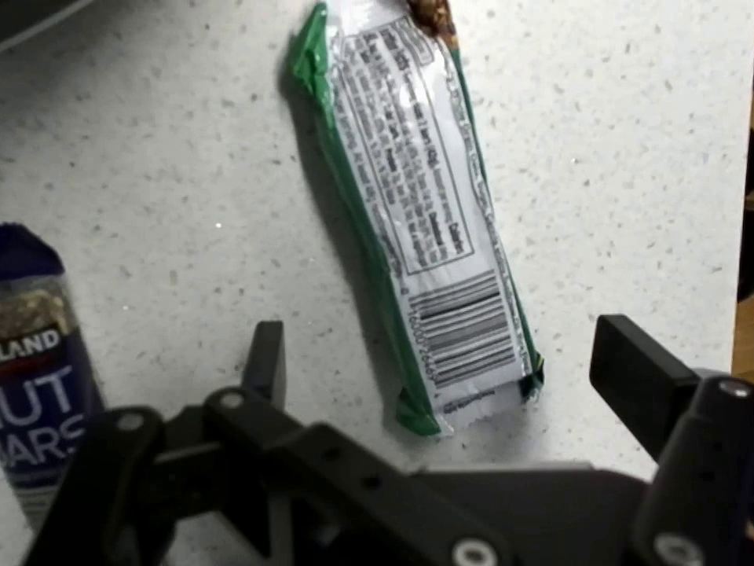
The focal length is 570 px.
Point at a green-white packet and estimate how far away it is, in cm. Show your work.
Position in the image: (376, 67)
Endpoints: (353, 226), (488, 189)
Size in the image = sqrt((488 - 353)**2 + (226 - 189)**2) = 140 px
Physical size ~ 3.7 cm
Depth = focal length * physical size / size in the image = 570 * 3.7 / 140 = 15.1 cm
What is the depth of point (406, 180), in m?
0.147
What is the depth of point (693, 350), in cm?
20.7
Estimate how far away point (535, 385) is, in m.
0.177
